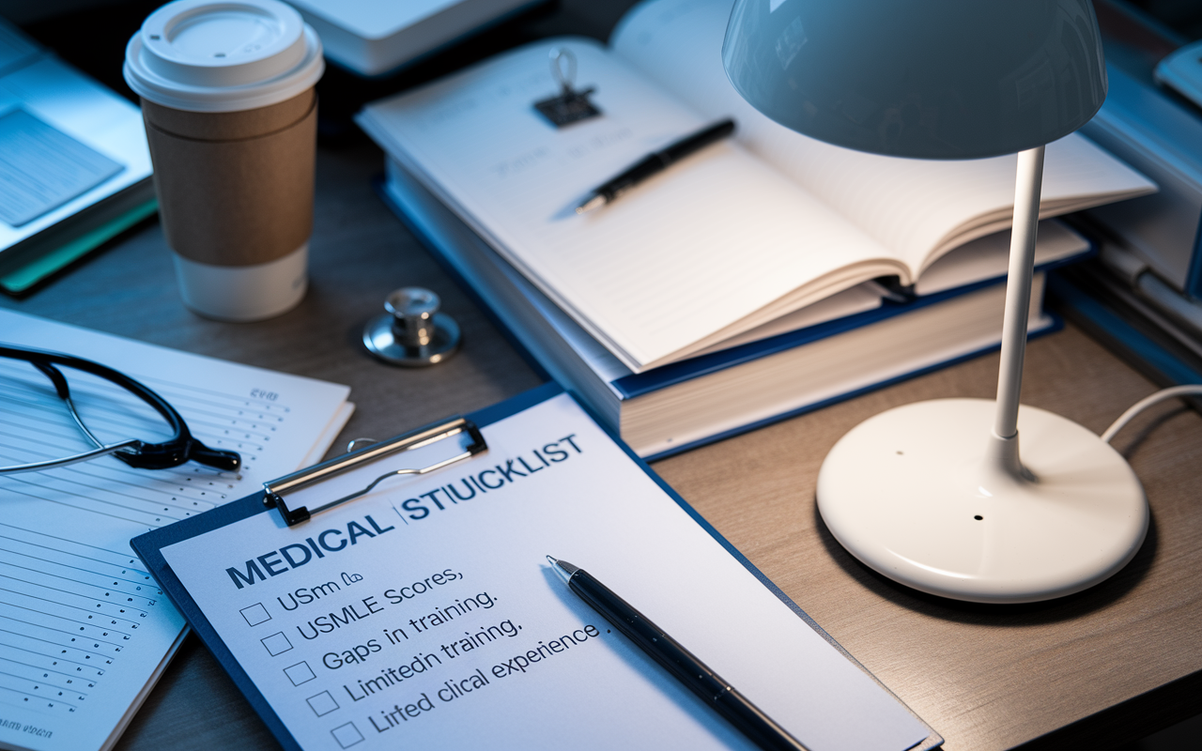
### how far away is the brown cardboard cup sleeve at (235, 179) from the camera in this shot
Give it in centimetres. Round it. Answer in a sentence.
Relative to the camera, the brown cardboard cup sleeve at (235, 179) sits at a depth of 77 centimetres.

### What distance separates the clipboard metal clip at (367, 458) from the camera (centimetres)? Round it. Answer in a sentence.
In this image, the depth of the clipboard metal clip at (367, 458) is roughly 73 centimetres.

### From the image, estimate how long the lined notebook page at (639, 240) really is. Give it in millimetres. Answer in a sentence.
Tip to tip, the lined notebook page at (639, 240) measures about 281 millimetres.

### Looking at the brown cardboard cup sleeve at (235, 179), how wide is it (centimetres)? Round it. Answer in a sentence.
A gripper closing on the brown cardboard cup sleeve at (235, 179) needs an opening of about 8 centimetres.

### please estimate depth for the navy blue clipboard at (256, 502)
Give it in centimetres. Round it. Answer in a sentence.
The estimated depth of the navy blue clipboard at (256, 502) from the camera is 71 centimetres.

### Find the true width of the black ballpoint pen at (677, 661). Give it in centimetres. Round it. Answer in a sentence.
For the black ballpoint pen at (677, 661), the width is 1 centimetre.

